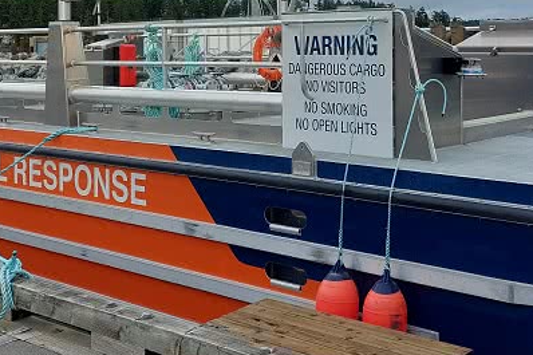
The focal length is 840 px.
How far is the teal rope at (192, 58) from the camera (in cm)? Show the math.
Edges: (193, 33), (193, 77)
True span ≈ 37.3 cm
Span in pixels = 77 - 33 = 44 px
Distance = focal length · true span / span in pixels = 840 · 37.3 / 44 = 712.1 cm
